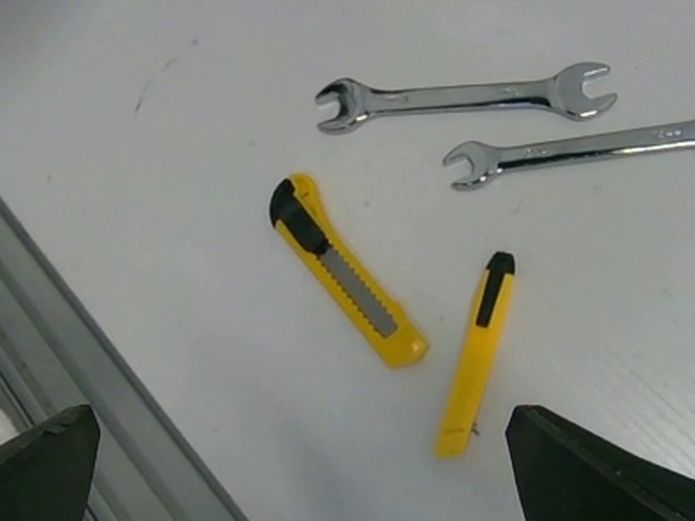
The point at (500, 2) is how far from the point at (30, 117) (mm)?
They're about 330 millimetres apart.

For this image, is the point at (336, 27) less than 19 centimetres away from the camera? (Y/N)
N

